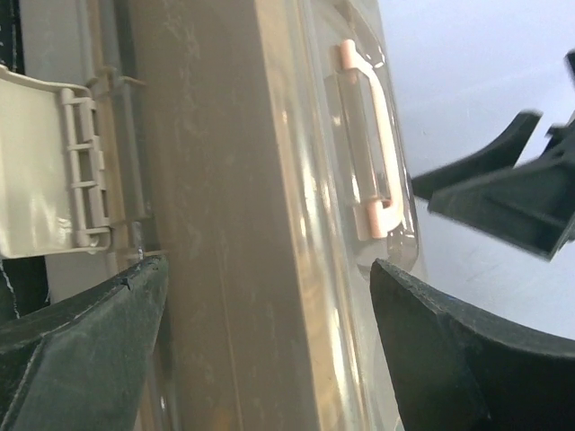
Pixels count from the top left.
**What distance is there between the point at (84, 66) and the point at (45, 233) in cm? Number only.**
9.2

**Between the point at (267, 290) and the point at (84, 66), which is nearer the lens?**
point at (267, 290)

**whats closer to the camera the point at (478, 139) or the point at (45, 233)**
point at (45, 233)

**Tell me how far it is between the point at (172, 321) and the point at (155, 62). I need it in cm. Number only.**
13.4

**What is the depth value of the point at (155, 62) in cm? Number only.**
19.9

